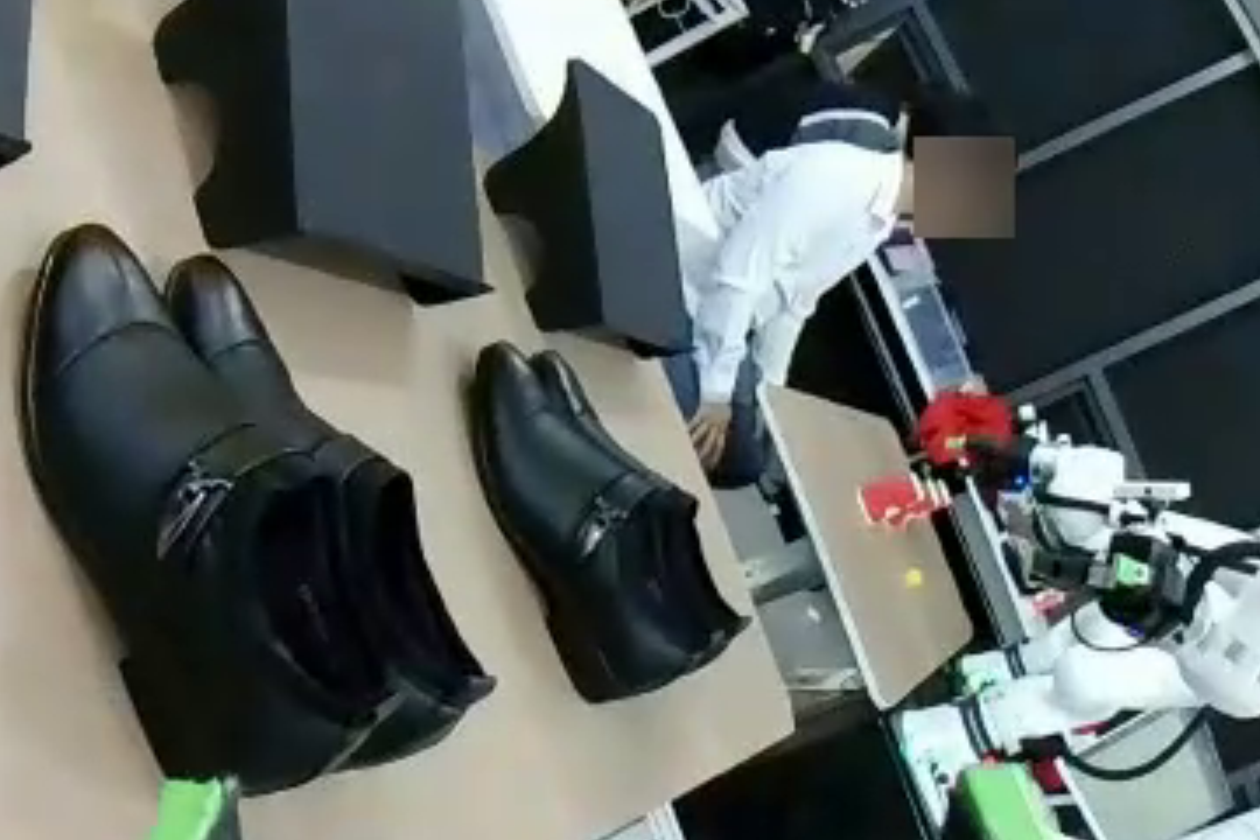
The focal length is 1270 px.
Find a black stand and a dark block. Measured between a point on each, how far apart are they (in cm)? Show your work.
Black stand: at (586, 180), depth ~ 106.6 cm
Dark block: at (320, 47), depth ~ 70.8 cm
Gap in the image plane ~ 15.1 cm
Depth gap = 106.6 - 70.8 = 35.8 cm
Straight-line distance = sqrt(gap in the image plane**2 + depth gap**2) = sqrt(15.1**2 + 35.8**2) = 38.9 cm
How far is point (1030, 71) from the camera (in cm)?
462.4
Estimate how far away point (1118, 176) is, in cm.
447.2
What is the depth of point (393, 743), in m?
0.566
